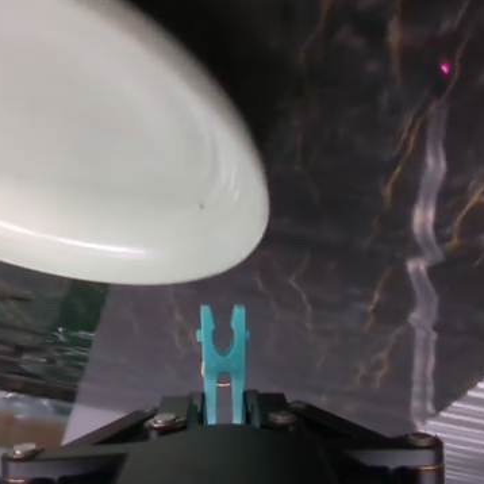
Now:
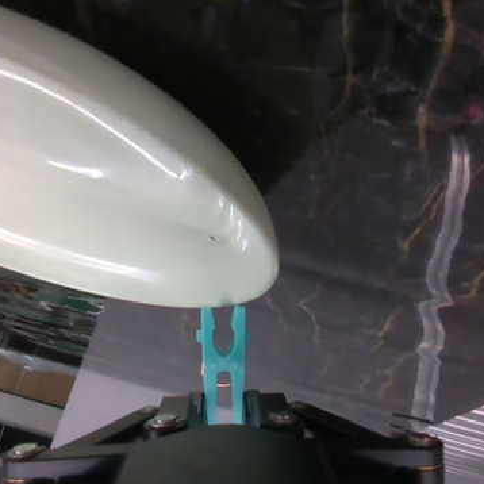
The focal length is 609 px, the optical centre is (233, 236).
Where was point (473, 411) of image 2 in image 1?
[468, 393]
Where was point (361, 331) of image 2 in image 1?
[353, 307]
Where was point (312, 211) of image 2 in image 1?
[297, 161]
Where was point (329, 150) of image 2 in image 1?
[308, 85]
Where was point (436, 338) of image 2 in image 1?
[428, 306]
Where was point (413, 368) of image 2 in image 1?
[408, 348]
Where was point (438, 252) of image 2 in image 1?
[419, 194]
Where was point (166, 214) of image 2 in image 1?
[156, 183]
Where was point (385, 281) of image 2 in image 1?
[372, 239]
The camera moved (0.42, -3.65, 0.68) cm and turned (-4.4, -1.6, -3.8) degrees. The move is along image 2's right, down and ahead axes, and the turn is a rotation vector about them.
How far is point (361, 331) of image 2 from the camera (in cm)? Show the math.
In image 1: (353, 307)
Lens distortion: small
Corrected for the turn = (353, 307) rotated by (4.4, 1.6, 3.8) degrees = (366, 269)
Parallax in y = 269 - 331 = -62 px
Pixels from centre = 269 - 236 = 33 px
Depth = (focal length · move down - pixels from centre · move ahead) / parallax = (609 · (-3.65) - 33 · 0.68) / (-62) = (-2222.85 - 22.44) / (-62) = -2245.29 / (-62) = 36.2 cm
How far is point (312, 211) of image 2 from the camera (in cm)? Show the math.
In image 1: (297, 161)
Lens distortion: small
Corrected for the turn = (297, 161) rotated by (4.4, 1.6, 3.8) degrees = (322, 118)
Parallax in y = 118 - 211 = -93 px
Pixels from centre = 118 - 236 = -118 px
Depth = (focal length · move down - pixels from centre · move ahead) / parallax = (609 · (-3.65) - (-118) · 0.68) / (-93) = (-2222.85 - (-80.24)) / (-93) = -2142.61 / (-93) = 23.0 cm
